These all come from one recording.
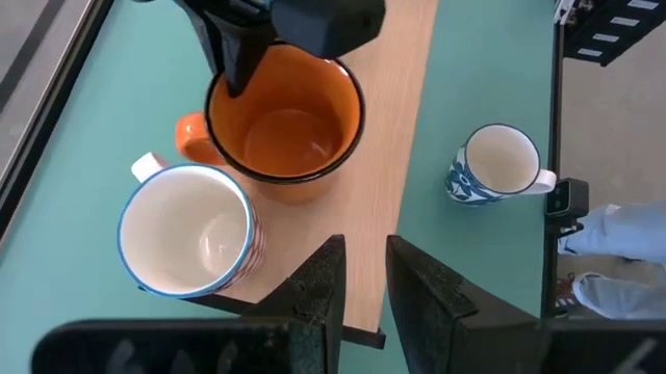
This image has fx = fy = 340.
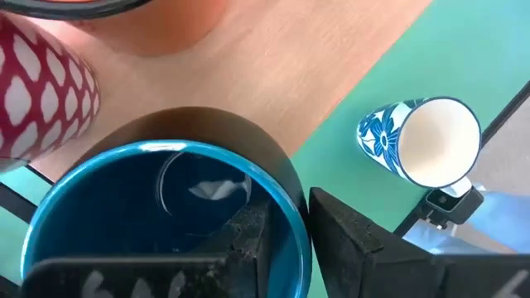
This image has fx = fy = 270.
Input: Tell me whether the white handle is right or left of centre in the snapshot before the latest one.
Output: left
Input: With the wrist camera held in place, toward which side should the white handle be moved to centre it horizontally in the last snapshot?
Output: left
